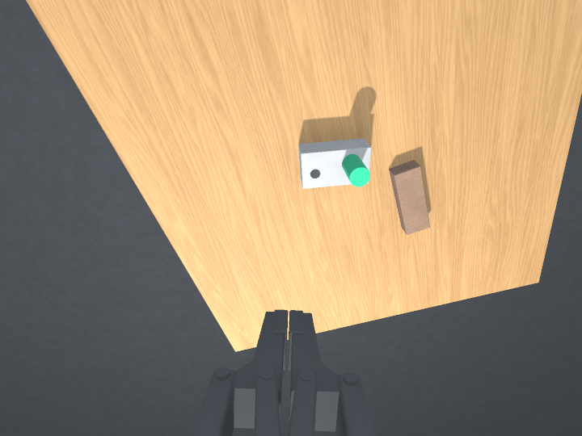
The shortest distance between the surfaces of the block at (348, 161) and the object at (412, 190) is 0.039 meters.
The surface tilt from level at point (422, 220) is 0 degrees.
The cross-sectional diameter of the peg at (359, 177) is 0.025 meters.
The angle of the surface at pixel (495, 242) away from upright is 90 degrees.
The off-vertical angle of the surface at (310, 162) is 90 degrees.
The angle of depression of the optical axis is 58 degrees.
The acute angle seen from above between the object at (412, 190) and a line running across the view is 70 degrees.
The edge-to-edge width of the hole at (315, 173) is 0.014 meters.
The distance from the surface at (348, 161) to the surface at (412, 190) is 0.126 meters.
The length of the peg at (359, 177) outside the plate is 0.044 meters.
